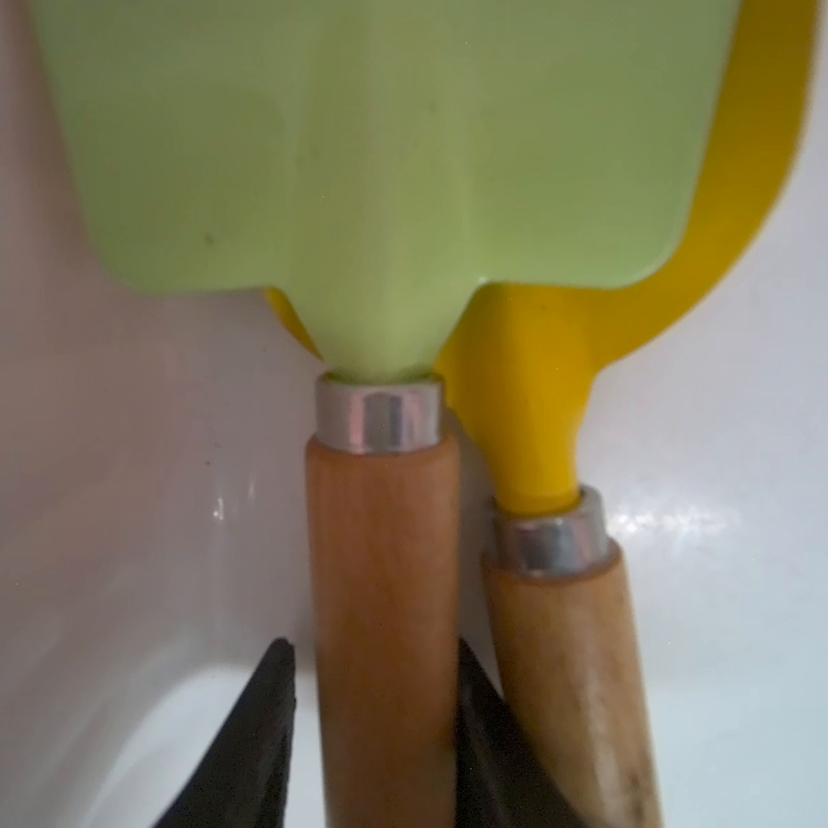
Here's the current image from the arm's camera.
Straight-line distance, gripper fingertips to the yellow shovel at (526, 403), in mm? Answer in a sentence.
Measured at the fingertips, my distance to the yellow shovel at (526, 403) is 63 millimetres.
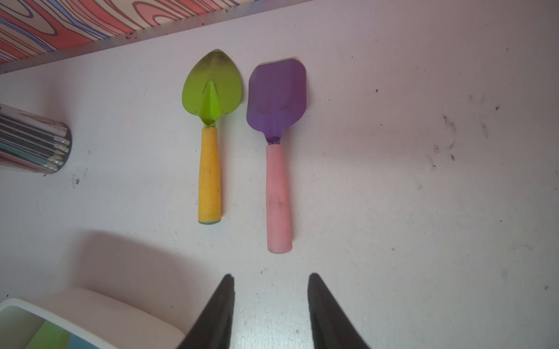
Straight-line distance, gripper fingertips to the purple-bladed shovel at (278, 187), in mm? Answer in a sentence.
Measured at the fingertips, my distance to the purple-bladed shovel at (278, 187) is 107 millimetres.
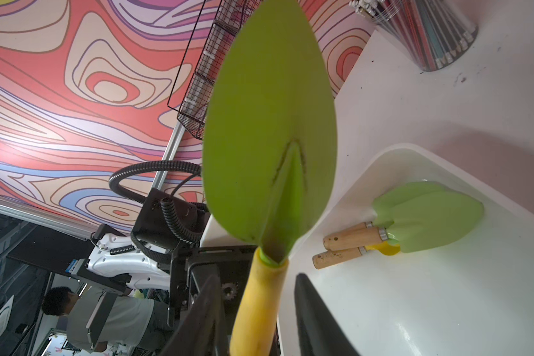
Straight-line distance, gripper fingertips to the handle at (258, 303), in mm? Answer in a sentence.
Measured at the fingertips, my distance to the handle at (258, 303) is 7 millimetres.
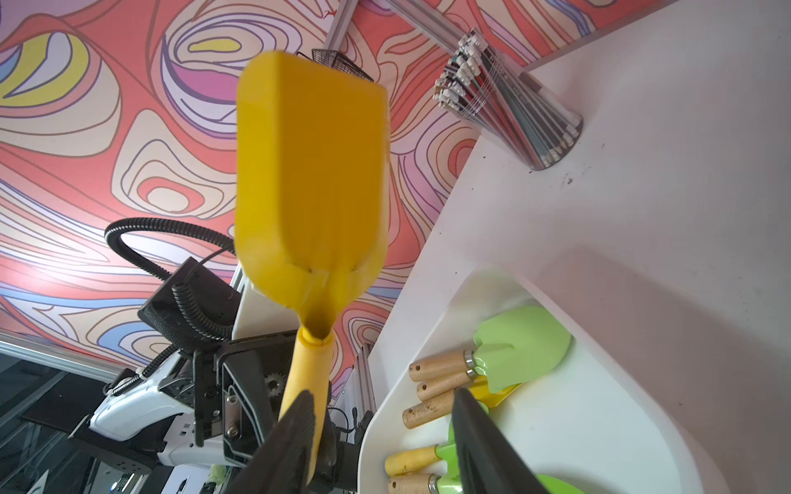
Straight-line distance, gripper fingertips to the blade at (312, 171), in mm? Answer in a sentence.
Measured at the fingertips, my distance to the blade at (312, 171) is 81 millimetres.
